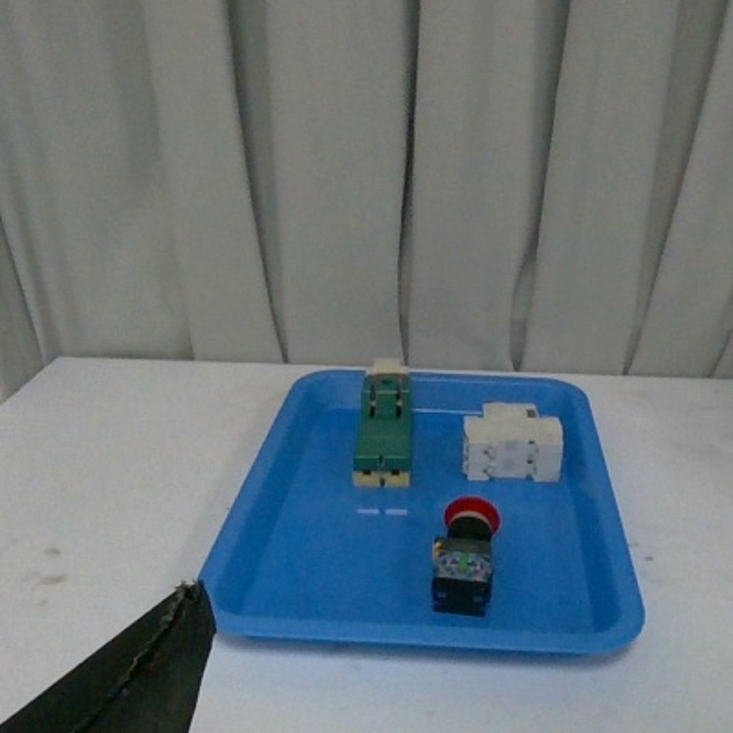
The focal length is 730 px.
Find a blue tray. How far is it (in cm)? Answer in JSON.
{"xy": [317, 557], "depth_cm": 49.7}
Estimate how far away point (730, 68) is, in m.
0.562
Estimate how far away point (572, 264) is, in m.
0.662
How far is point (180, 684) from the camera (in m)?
0.090
